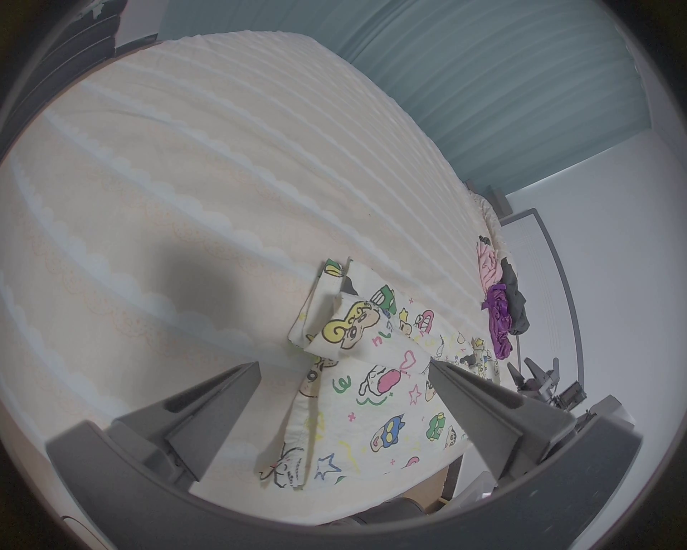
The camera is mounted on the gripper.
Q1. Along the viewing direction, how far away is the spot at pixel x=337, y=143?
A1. Roughly 0.274 m.

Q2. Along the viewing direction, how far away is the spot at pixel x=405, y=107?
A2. Roughly 0.956 m.

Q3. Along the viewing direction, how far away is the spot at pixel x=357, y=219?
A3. Roughly 0.240 m.

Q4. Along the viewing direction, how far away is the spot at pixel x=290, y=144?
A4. Roughly 0.208 m.

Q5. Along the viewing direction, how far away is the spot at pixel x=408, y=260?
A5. Roughly 0.289 m.

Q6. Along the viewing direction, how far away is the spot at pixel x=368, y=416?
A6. Roughly 0.142 m.

